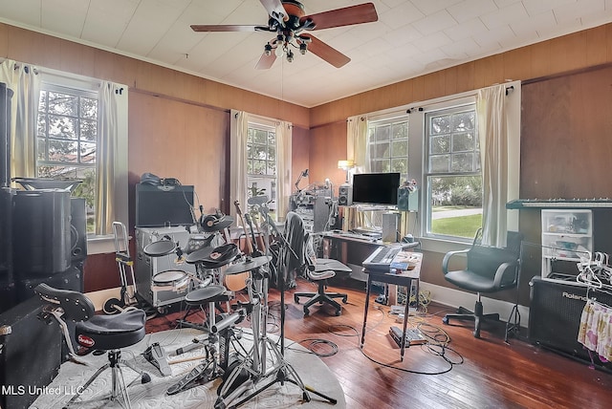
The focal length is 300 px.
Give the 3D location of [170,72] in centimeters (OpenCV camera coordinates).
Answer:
(-172, -168, 374)

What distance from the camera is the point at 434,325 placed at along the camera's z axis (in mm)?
3070

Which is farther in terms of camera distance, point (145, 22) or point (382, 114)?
point (382, 114)

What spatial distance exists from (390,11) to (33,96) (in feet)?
11.2

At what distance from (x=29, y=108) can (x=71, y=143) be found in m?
0.48

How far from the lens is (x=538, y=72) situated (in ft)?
9.78

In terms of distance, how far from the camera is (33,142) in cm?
282

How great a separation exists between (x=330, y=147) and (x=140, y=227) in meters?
3.11

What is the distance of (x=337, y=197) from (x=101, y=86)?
3.35m

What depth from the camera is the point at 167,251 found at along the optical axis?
2.16 m

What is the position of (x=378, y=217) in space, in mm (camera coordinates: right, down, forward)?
(1075, 192, 4398)

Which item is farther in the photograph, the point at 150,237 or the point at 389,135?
the point at 389,135

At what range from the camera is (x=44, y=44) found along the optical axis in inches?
116

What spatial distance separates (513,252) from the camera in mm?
3025

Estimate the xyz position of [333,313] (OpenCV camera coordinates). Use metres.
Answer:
(0.31, 1.24, 3.33)

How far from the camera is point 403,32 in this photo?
290 centimetres

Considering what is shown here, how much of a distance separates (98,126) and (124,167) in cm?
50

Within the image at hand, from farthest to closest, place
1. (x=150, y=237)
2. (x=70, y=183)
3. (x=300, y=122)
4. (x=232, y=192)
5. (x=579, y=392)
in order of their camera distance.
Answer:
1. (x=300, y=122)
2. (x=232, y=192)
3. (x=150, y=237)
4. (x=70, y=183)
5. (x=579, y=392)

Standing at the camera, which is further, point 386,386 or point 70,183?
point 70,183

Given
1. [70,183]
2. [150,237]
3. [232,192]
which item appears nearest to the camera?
[70,183]

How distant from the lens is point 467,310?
3.30m

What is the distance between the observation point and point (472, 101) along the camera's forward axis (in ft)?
11.3

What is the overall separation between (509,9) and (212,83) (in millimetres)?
3431
